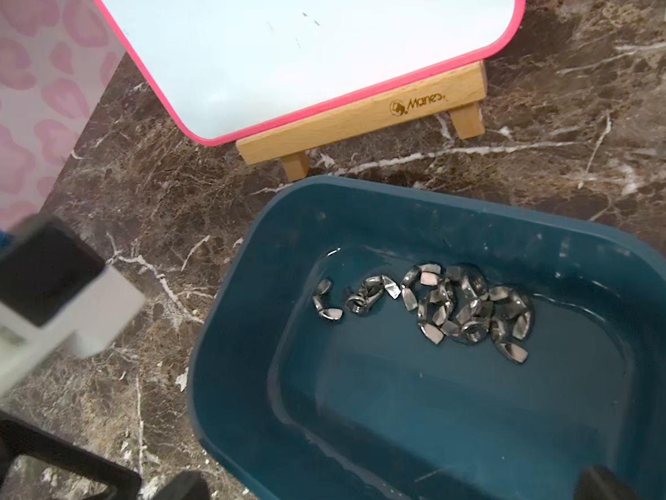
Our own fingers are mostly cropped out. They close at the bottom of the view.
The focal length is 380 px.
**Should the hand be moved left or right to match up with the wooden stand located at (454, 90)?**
The answer is right.

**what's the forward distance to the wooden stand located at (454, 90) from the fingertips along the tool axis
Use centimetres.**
Roughly 19.7 cm ahead of the tips.

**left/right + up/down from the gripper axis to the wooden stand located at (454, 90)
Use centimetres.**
Move 4.1 cm right and 7.9 cm up.

